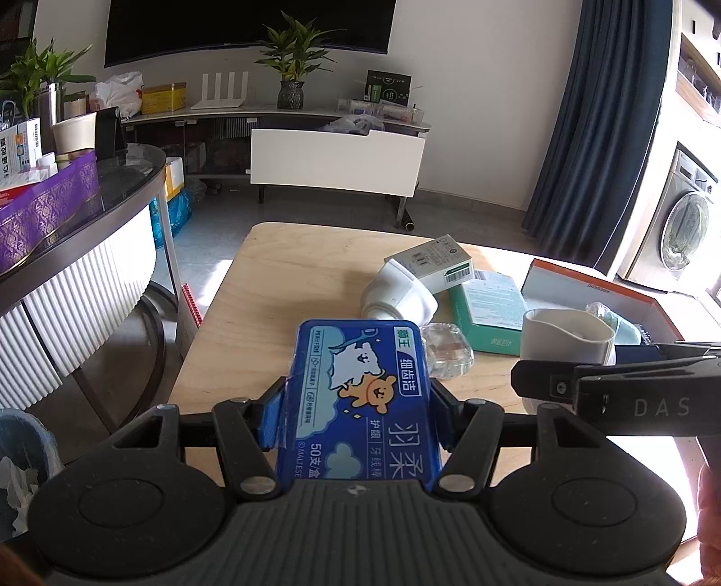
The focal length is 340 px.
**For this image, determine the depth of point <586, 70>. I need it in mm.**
942

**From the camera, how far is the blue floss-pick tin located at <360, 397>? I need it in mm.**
119

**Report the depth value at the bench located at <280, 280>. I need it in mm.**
325

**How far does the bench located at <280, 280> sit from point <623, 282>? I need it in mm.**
1803

